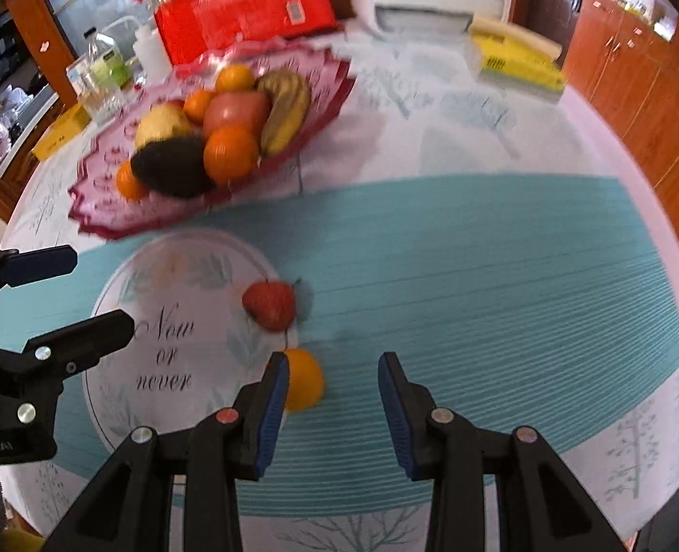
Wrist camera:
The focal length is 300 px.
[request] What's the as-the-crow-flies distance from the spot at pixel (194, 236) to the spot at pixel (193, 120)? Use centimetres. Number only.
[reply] 12.8
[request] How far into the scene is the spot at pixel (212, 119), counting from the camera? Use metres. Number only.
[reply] 0.206
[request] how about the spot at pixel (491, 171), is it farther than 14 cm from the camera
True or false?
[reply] true
